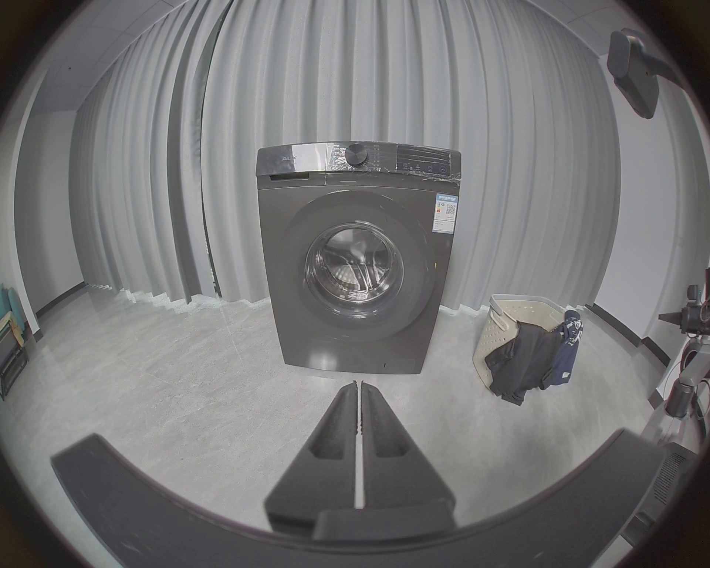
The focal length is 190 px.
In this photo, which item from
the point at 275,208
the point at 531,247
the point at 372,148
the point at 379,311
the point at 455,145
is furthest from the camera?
the point at 531,247

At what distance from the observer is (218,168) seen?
36.62 inches

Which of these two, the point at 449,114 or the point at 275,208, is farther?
the point at 449,114

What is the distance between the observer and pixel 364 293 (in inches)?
25.18

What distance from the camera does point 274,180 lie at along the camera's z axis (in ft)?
1.61

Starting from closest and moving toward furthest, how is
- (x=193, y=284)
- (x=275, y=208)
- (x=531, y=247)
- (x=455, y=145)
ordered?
(x=275, y=208)
(x=455, y=145)
(x=531, y=247)
(x=193, y=284)

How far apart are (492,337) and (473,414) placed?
12.25 inches

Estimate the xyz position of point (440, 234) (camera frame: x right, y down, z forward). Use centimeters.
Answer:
(24.7, -14.1, 52.3)

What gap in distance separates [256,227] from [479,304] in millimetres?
1586

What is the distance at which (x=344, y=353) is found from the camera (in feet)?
2.36

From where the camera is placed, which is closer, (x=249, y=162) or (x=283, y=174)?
(x=283, y=174)

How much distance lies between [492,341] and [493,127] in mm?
1202

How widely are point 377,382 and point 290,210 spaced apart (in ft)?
2.33

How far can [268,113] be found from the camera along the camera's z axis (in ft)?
2.63

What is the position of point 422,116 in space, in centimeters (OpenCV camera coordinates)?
(37.7, -92.9, 83.3)

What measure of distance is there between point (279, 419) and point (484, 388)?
82.6cm

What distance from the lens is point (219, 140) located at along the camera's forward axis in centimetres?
85.4

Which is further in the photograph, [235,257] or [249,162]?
[235,257]

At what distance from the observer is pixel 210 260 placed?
3.860 ft

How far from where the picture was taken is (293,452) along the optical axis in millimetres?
462

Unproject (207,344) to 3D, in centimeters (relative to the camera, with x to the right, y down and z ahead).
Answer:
(-79.9, 33.0, 86.5)

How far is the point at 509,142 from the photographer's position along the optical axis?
0.78 m

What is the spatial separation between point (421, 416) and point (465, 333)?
0.63m
